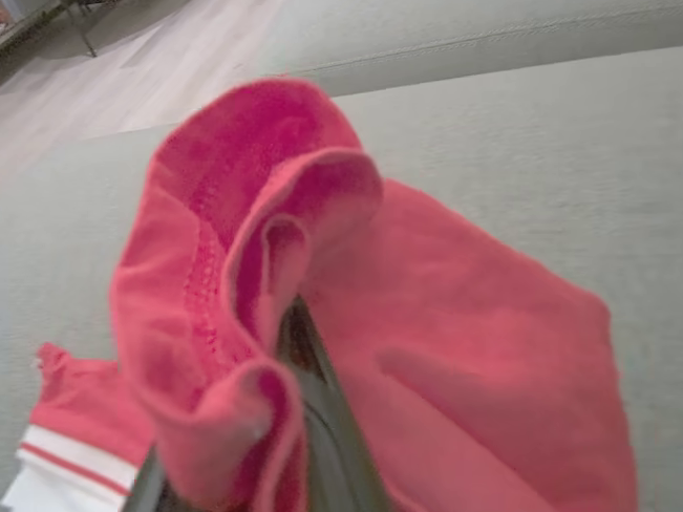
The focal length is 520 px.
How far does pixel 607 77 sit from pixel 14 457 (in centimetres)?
43.1

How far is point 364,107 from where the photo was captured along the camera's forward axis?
1.376 feet

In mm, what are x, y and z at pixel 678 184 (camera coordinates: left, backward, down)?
(-162, -279, -36)

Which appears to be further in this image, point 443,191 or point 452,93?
point 452,93

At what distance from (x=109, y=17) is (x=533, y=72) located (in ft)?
8.44

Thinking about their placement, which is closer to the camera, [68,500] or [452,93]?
[68,500]

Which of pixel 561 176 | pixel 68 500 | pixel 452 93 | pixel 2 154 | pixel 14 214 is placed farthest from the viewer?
pixel 2 154

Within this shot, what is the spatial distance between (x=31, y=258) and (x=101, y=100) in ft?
4.79

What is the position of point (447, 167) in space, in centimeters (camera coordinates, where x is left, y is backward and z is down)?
(-6.3, -33.0, -5.4)

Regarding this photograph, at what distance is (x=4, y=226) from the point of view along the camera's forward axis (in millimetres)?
454

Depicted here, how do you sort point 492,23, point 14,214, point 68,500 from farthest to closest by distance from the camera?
point 492,23
point 14,214
point 68,500

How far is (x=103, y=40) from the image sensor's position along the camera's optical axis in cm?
210.3

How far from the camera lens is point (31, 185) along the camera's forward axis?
0.50m

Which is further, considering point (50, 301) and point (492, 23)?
point (492, 23)

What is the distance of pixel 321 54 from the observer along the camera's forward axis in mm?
601

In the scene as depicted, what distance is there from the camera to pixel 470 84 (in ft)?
1.32

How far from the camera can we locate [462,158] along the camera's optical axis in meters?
0.33

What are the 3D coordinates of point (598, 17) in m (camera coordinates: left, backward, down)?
(-0.237, -0.510, -0.222)

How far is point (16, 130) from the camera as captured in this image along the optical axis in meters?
1.68

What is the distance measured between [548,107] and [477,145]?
0.06 m

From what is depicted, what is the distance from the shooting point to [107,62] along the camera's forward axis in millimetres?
1877

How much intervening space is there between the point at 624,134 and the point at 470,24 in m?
0.29

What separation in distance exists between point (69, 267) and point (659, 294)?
353mm
